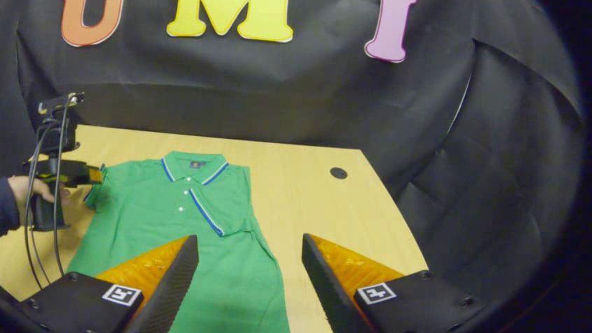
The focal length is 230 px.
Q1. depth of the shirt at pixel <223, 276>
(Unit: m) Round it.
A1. Approximately 0.33 m.

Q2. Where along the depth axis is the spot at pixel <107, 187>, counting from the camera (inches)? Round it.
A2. Approximately 16 in.

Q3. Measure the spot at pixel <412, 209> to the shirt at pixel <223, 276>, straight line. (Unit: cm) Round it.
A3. Approximately 92 cm.

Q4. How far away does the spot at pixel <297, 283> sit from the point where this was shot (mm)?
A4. Approximately 362 mm.

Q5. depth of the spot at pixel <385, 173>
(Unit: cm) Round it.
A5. Approximately 92 cm.

